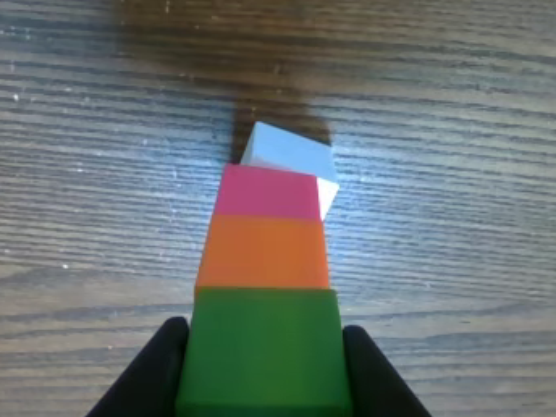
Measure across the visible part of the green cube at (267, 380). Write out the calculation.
Physical span ≈ 2.5 cm
Edges: (181, 380), (346, 380)
Span in the image = 346 - 181 = 165 px
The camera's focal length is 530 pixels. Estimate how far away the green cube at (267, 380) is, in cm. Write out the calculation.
Distance = focal length × physical span / span in the image = 530 × 2.5 / 165 = 8.0 cm
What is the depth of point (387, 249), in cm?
18.7
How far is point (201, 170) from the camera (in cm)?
17.5
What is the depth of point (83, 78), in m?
0.162
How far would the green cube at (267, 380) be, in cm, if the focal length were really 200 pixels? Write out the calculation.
Distance = focal length × physical span / span in the image = 200 × 2.5 / 165 = 3.0 cm
